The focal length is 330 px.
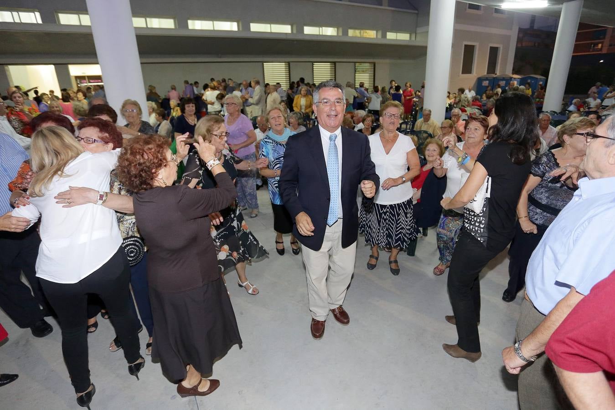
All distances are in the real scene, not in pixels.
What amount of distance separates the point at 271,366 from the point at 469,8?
23335 mm

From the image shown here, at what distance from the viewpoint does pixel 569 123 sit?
242cm

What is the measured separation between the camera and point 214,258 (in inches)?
79.4

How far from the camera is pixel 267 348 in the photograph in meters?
2.58

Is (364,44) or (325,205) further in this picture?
(364,44)

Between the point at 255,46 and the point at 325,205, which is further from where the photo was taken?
the point at 255,46

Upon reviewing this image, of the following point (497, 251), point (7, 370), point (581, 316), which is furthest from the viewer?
point (7, 370)

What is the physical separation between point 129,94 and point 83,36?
10.3 meters

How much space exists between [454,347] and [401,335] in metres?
0.39

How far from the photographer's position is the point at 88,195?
1764mm

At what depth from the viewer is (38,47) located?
11.9 meters

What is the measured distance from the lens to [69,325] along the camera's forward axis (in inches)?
76.9

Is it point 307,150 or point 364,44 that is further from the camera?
point 364,44

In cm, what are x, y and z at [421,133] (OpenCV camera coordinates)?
(204, -128, 584)

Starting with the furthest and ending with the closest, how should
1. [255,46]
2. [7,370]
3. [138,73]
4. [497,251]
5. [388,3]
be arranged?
[388,3]
[255,46]
[138,73]
[7,370]
[497,251]

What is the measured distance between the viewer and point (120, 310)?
2.11 m

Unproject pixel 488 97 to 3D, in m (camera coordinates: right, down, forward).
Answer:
(6.42, -3.81, 11.55)

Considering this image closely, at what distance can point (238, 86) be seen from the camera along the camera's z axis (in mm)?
14117

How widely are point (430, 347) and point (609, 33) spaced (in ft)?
104

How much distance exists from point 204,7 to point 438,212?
1422cm

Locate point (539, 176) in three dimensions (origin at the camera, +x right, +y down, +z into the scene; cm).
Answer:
(177, -21, 248)

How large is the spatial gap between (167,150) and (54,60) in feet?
49.9

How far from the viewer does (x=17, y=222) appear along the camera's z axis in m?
1.89
